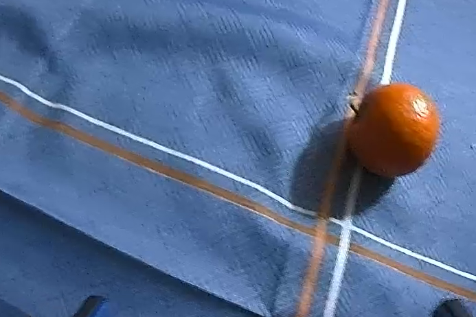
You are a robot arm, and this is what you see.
width of the orange at x=394, y=127 in scene: 1.2 in.
